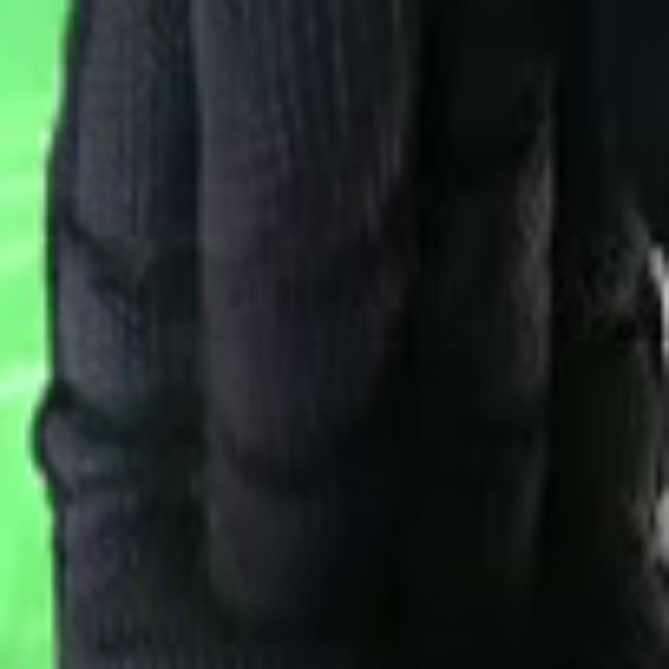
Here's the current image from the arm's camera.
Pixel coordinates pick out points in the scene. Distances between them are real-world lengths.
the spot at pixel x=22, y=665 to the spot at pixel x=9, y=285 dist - 0.4 meters
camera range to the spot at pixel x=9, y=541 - 1.3 meters
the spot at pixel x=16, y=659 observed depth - 1.3 meters
